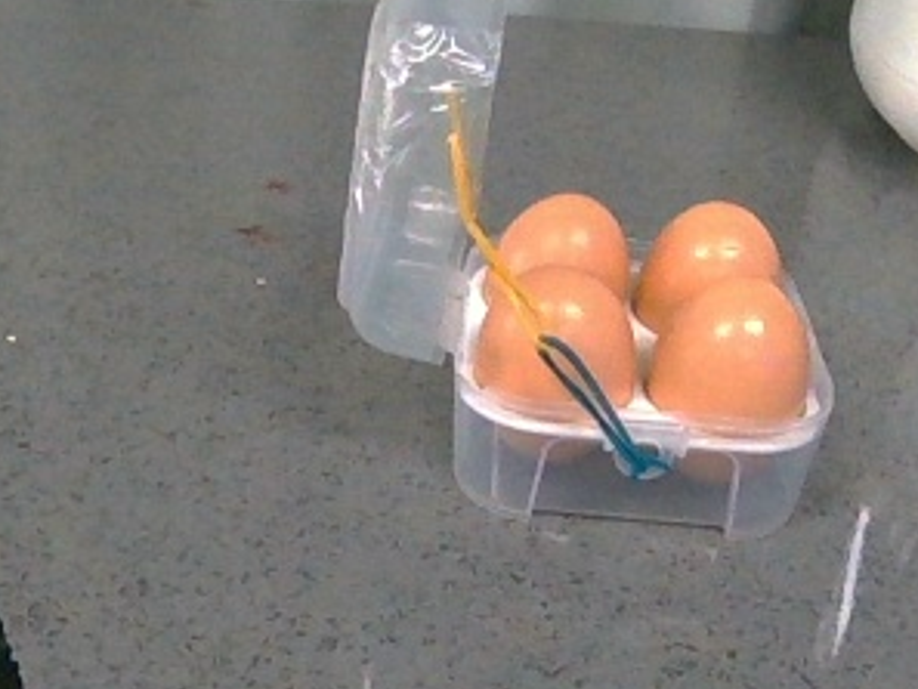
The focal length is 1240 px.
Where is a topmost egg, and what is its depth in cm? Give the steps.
Pixel: (567, 230)
Endpoints: (512, 226), (630, 250)
Span in pixels = √((630 - 512)² + (250 - 226)²) = 120 px
Physical span ≈ 3.5 cm
Distance from the camera = focal length × physical span / span in pixels = 1240 × 3.5 / 120 = 36.2 cm
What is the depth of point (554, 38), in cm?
72.9
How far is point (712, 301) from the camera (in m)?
0.325
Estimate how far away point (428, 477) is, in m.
0.349
